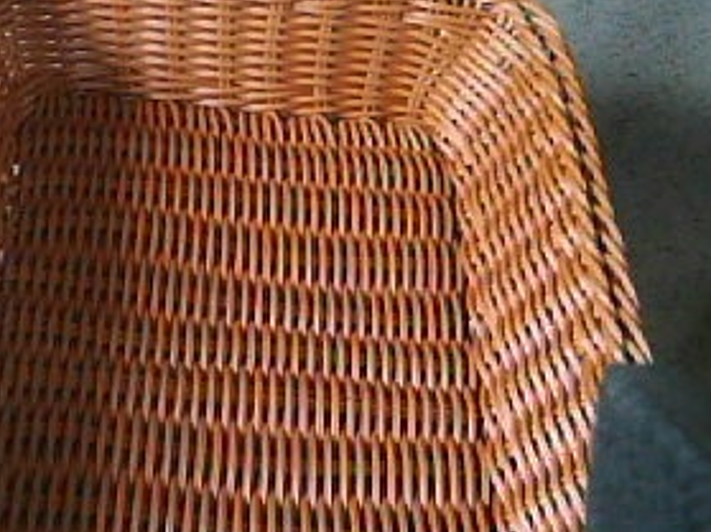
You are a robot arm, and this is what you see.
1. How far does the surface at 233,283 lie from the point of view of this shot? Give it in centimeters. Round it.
45 centimeters.
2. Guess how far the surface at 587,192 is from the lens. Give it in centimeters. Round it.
43 centimeters.
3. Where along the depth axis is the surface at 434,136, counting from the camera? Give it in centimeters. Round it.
52 centimeters.
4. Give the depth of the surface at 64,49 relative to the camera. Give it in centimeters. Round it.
49 centimeters.
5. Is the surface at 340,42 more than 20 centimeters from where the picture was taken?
Yes.
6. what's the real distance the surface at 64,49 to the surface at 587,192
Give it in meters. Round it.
0.21 meters.
